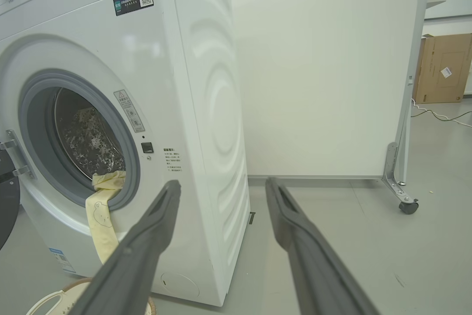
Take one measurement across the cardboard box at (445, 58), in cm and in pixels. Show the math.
Real size ≈ 56.2 cm
Opposite edges: (438, 102), (449, 35)
Size in pixels = √((449 - 438)² + (102 - 35)²) = 68 px
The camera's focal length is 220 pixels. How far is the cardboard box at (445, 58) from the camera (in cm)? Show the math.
Distance from the camera = focal length × real size / size in pixels = 220 × 56.2 / 68 = 181.8 cm
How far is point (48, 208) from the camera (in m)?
0.591
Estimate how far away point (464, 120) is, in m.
1.614
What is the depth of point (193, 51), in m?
0.394
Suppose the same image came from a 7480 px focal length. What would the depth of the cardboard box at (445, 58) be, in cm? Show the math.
Distance from the camera = focal length × real size / size in pixels = 7480 × 56.2 / 68 = 6182.0 cm
